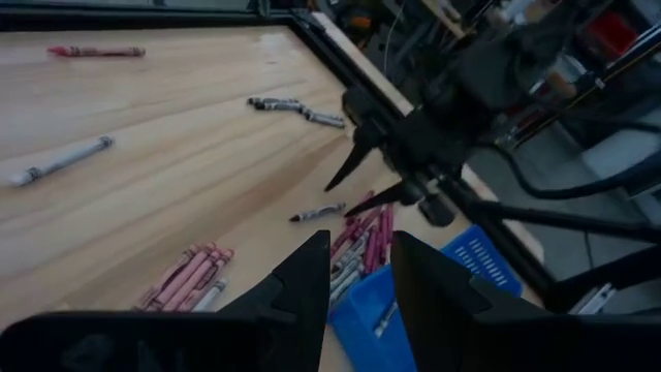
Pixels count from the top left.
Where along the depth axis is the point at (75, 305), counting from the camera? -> 0.227 metres
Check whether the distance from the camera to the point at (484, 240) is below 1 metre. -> Yes
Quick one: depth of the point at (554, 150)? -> 4.677 metres
